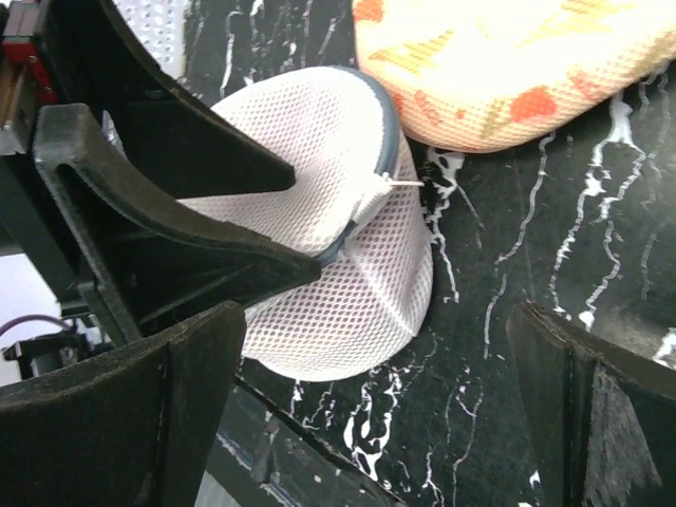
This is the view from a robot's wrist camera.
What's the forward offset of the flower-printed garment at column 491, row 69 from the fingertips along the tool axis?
Approx. 4.8 inches.
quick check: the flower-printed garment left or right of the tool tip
Looks like right.
